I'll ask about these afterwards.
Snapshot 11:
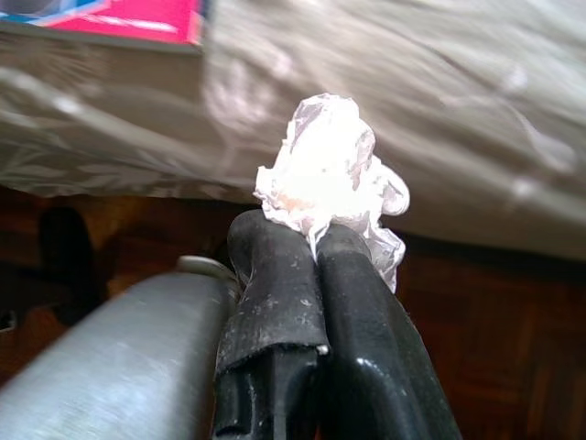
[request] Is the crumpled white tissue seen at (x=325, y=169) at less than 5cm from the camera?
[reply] No
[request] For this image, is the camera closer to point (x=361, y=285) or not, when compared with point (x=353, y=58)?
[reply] Yes
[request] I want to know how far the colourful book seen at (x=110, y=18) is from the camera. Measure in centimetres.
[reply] Roughly 18.1cm
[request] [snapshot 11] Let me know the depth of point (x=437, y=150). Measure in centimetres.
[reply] Roughly 21.0cm
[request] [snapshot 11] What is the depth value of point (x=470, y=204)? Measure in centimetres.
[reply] Roughly 24.4cm
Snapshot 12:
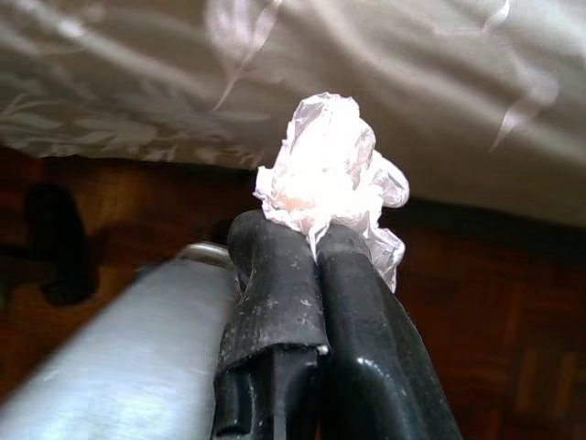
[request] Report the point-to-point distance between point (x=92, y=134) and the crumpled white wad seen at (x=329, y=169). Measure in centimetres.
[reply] Roughly 28.3cm
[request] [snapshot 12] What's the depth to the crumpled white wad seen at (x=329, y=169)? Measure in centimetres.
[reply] Roughly 9.6cm
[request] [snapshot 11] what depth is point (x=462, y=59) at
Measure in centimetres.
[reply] Roughly 19.3cm
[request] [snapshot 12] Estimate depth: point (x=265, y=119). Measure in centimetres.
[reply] Roughly 23.2cm
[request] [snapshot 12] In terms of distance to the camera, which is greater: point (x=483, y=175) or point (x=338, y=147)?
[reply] Point (x=483, y=175)
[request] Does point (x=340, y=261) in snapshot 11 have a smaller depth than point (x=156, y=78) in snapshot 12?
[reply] Yes
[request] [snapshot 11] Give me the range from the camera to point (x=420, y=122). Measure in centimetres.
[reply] Roughly 20.2cm
